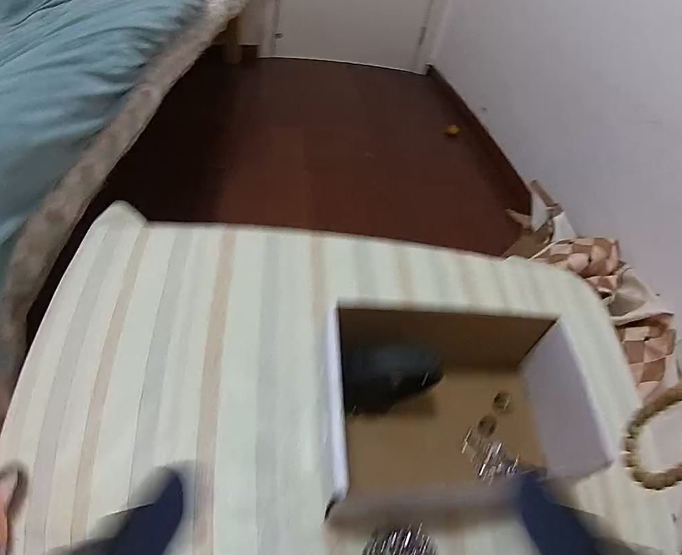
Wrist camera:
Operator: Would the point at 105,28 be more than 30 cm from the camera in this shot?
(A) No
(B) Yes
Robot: (B)
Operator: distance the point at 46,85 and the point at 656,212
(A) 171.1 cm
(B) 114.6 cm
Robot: (B)
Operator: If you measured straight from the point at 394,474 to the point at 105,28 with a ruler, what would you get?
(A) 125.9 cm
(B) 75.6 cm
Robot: (B)
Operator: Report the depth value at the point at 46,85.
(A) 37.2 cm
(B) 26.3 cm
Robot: (A)
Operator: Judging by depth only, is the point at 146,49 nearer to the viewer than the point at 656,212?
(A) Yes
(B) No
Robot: (A)
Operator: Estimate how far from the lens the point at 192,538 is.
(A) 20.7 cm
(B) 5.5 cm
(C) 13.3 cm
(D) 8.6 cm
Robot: (A)
